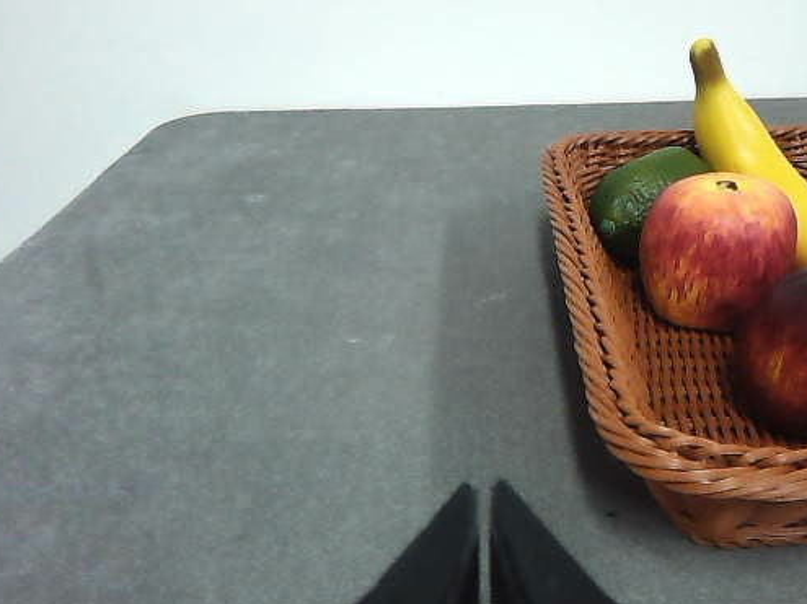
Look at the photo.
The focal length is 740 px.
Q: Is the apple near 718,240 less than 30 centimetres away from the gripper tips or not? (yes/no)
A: yes
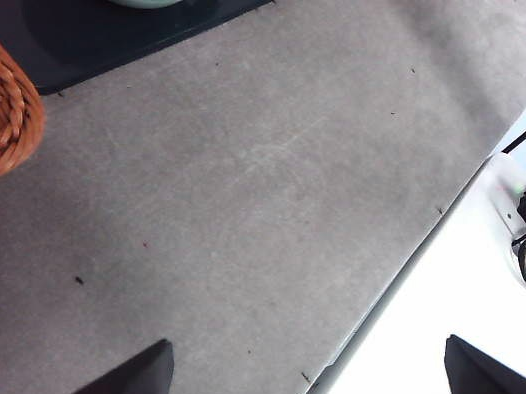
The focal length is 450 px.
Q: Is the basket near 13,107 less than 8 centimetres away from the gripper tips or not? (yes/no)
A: no
